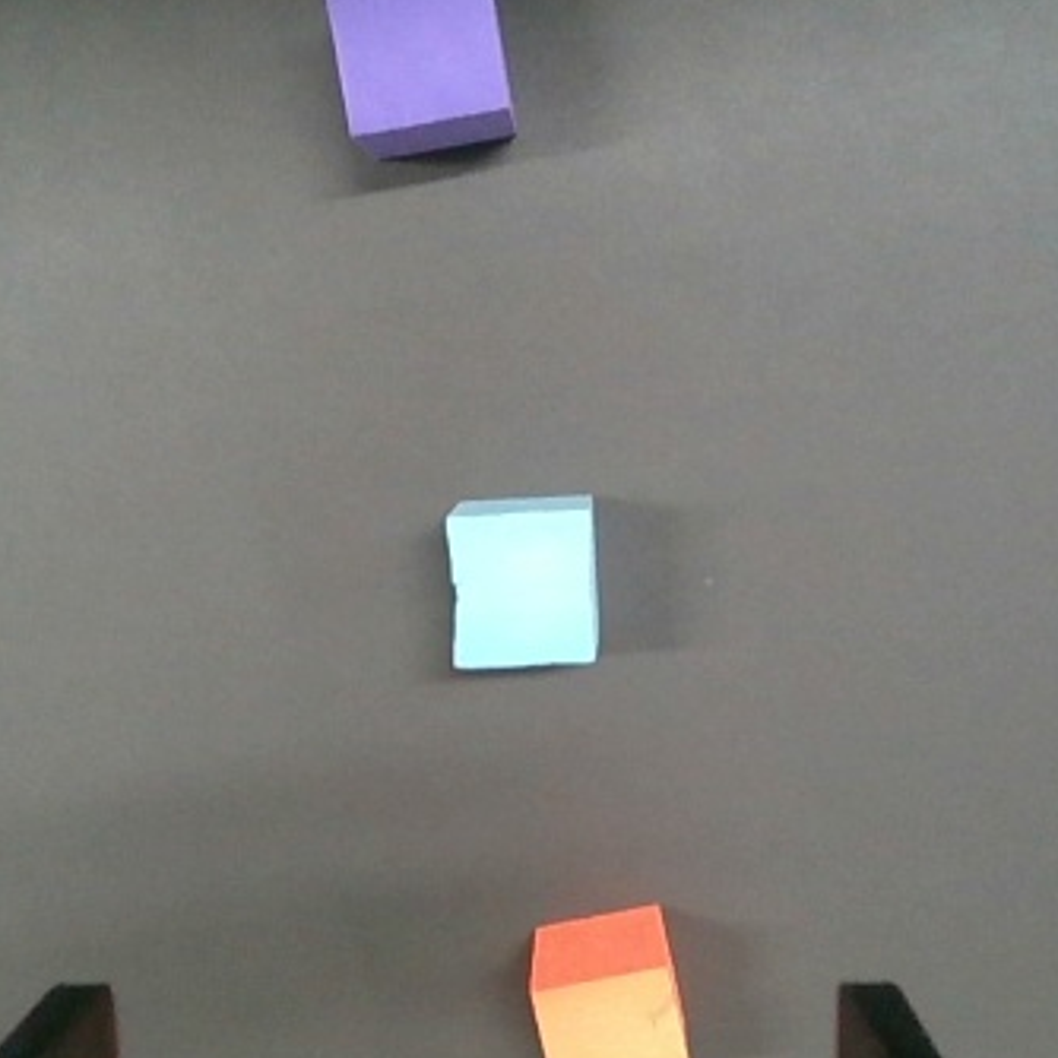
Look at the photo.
If y coordinates were measured upward from the bottom edge of the photo, which of the blue block seen at x=527, y=587 or the purple block seen at x=422, y=45 would have the smaller y?
The blue block
If you cropped rows off the top of the photo one at a time, which of the purple block seen at x=422, y=45 or the blue block seen at x=527, y=587 would disappear first?
The purple block
If a caption for this image read 'the orange block seen at x=609, y=1015 is on the left, the purple block seen at x=422, y=45 is on the right', would the caption contain an error?
Yes
Putting the orange block seen at x=609, y=1015 and the purple block seen at x=422, y=45 in a lunchbox without changing their sideways order in the image, on which side does the orange block seen at x=609, y=1015 end up: left or right?
Right
